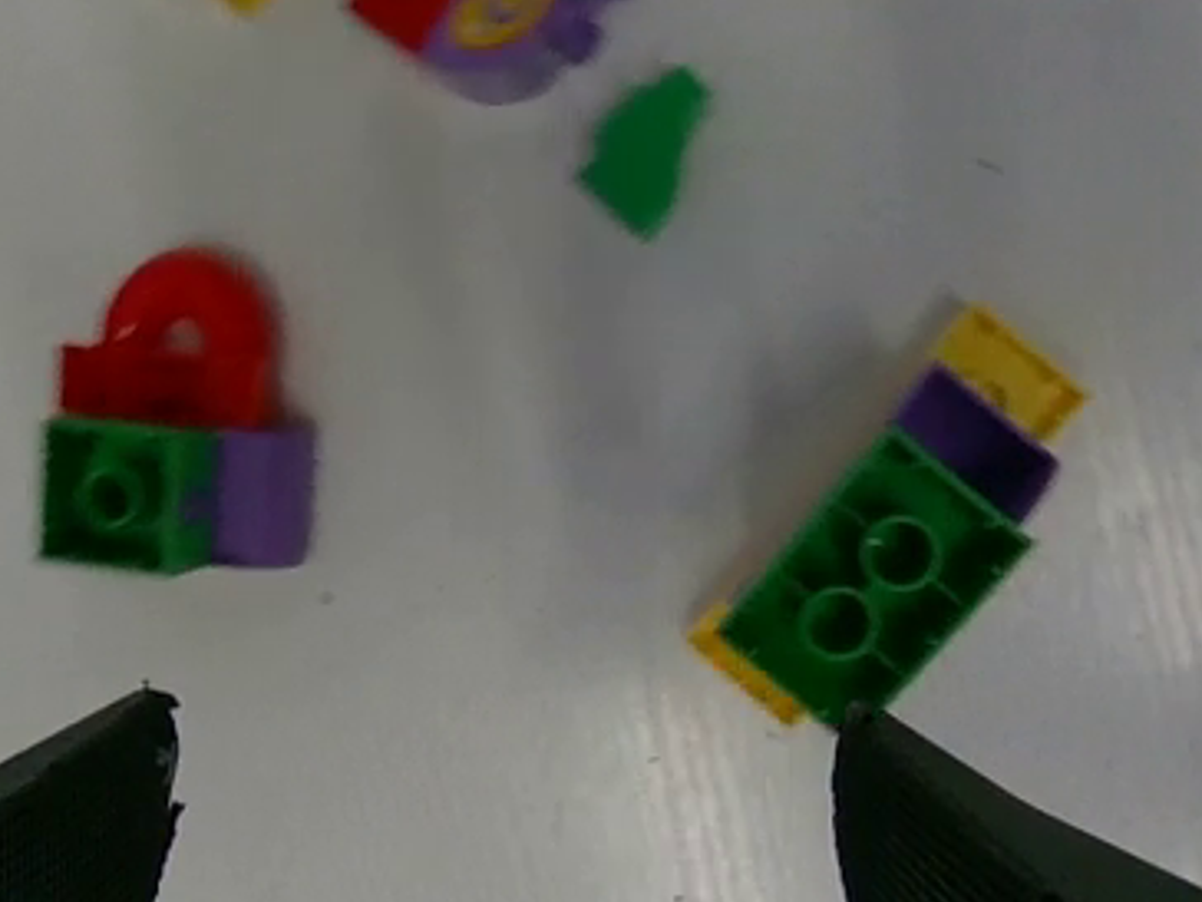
If the photo were rotated 180 degrees, which side would the green lego seen at x=896, y=563 end up on, left or right? Answer in JSON.
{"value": "left"}

Going from the top of the image toward the bottom, which do you get to later: the yellow lego seen at x=985, y=348 or the green lego seen at x=896, y=563? Answer in JSON.
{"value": "the green lego"}

